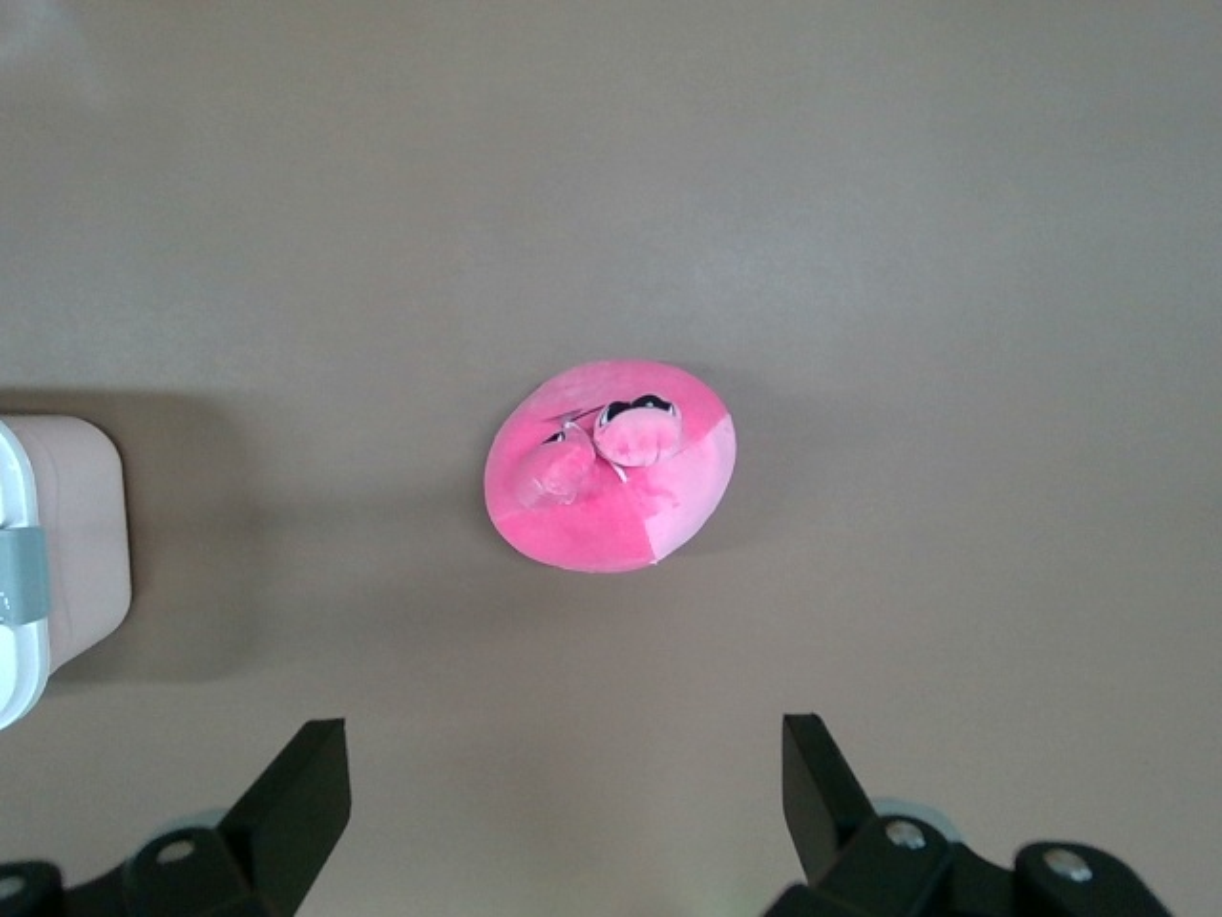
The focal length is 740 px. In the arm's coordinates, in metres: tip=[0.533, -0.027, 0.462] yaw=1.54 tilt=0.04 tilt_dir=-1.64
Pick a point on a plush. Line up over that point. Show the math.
Plush: pixel (608, 469)
Where the gripper would land: (615, 498)
Offset right in the image ~ -0.004 m
Offset up in the image ~ 0.020 m
Image right, in the arm's axes = (cos(yaw), sin(yaw)) = (cos(1.54), sin(1.54)) = (0.031, 1.000)
Image up, in the arm's axes = (-sin(yaw), cos(yaw)) = (-1.000, 0.031)
Move = offset right * image right + offset up * image up = -0.004 * (0.031, 1.000) + 0.020 * (-1.000, 0.031) = (-0.020, -0.003) m
Goal = tip + move = (0.533, -0.027) + (-0.020, -0.003) = (0.513, -0.030) m
Length of the move = sqrt((-0.020)**2 + (-0.003)**2) = 0.02022 m
Lined up already (within 0.02 m)? 0.02022 >= 0.02, so no
